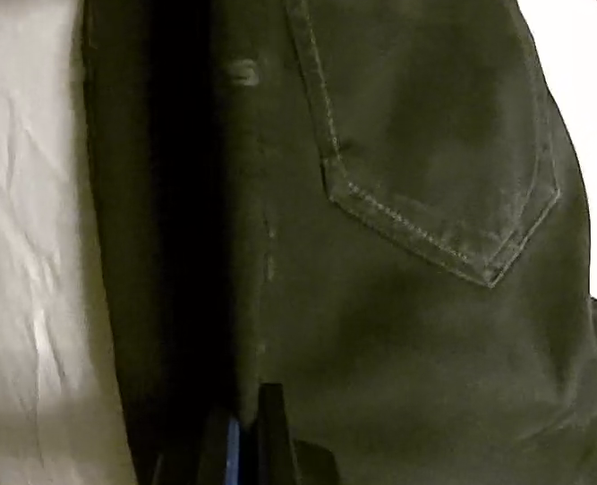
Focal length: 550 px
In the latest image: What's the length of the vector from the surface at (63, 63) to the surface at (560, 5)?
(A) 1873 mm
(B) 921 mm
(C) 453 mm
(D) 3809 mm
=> C
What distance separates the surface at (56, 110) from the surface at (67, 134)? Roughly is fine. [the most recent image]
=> 8 mm.
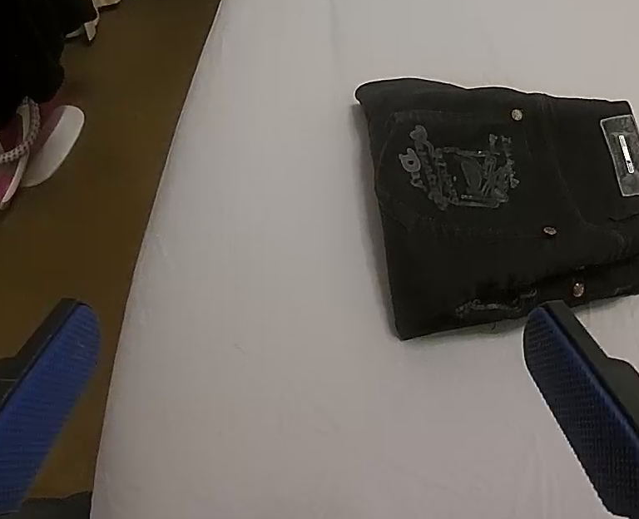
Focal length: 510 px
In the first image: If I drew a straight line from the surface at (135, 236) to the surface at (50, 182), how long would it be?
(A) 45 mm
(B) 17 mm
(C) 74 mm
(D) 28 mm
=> D
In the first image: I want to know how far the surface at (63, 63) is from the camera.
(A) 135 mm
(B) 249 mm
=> A
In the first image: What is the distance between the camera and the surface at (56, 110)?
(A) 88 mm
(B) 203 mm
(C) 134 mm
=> C
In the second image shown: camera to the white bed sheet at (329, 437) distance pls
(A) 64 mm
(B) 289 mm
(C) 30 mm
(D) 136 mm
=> B
